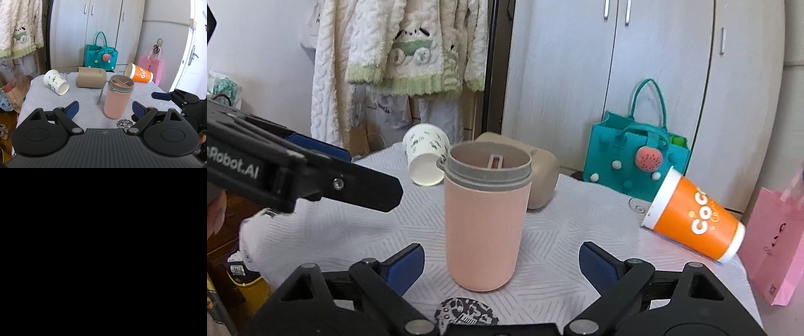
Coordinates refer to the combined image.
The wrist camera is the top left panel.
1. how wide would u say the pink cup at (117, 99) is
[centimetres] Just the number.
5.6
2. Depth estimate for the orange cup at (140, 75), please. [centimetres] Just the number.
43.7
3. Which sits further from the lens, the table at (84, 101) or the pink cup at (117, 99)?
table
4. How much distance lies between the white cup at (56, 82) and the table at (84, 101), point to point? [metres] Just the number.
0.106
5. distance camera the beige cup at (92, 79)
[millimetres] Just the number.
332
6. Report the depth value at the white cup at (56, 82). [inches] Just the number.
10.9
